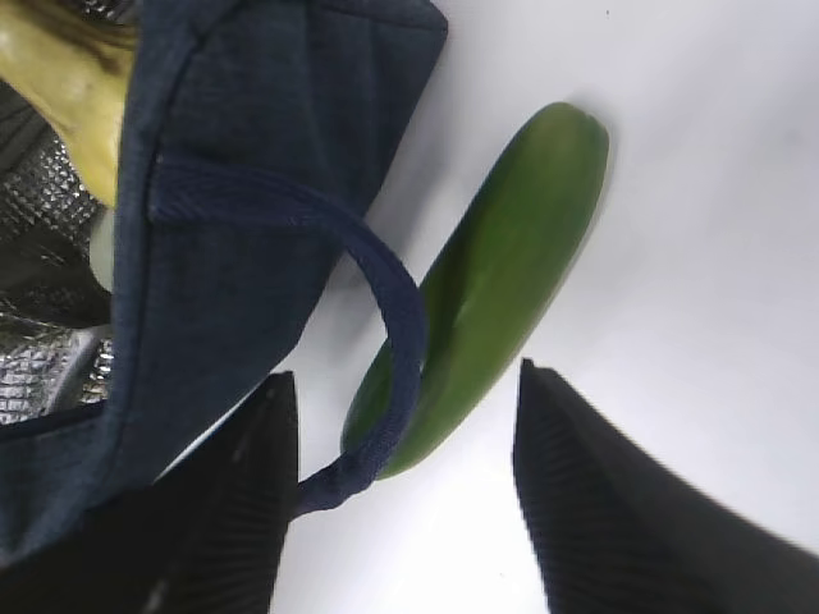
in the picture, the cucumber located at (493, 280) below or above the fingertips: above
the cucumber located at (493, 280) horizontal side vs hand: right
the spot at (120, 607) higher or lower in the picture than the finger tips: lower
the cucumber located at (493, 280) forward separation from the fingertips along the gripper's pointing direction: 11.6 centimeters
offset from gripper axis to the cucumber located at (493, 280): 3.5 centimeters to the right / 2.4 centimeters down
